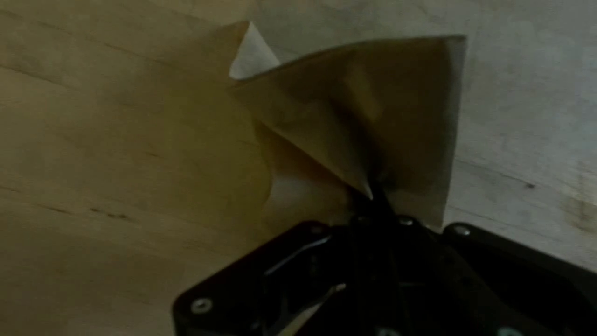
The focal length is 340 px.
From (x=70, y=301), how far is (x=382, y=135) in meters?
0.183

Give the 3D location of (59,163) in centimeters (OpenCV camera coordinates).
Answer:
(-11.7, -0.3, 16.7)

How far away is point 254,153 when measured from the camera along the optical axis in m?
0.168

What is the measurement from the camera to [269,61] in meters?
0.158

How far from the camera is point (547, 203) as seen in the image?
17.7cm

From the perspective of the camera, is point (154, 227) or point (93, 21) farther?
point (154, 227)

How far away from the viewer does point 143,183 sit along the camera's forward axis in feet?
0.557

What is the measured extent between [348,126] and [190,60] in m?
0.078

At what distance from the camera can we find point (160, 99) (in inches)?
6.35

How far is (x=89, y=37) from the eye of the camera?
15.5cm

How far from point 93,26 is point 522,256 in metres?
0.191

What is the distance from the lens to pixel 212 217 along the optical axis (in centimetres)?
17.4

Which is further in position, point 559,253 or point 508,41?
point 559,253

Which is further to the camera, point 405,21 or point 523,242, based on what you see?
point 523,242

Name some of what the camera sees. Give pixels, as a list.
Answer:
- brown napkin (415,93)

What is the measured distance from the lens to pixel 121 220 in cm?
17.4

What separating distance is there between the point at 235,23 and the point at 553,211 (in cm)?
18.4

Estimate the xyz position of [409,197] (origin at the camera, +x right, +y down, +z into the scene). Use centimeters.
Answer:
(5.4, 1.4, 16.9)
